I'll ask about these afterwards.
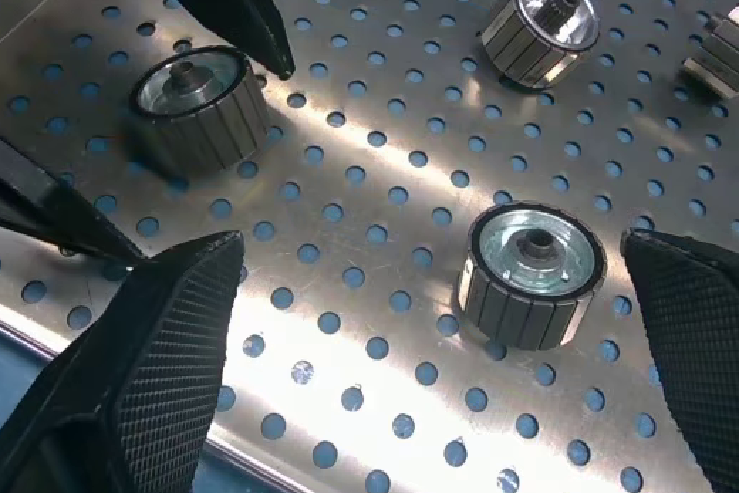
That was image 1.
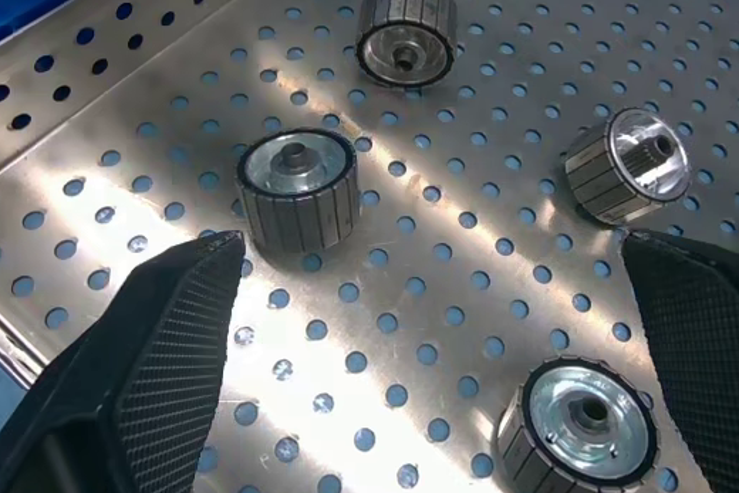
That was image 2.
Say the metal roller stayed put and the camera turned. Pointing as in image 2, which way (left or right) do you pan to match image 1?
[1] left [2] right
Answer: 1
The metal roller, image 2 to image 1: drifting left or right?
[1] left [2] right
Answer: 2
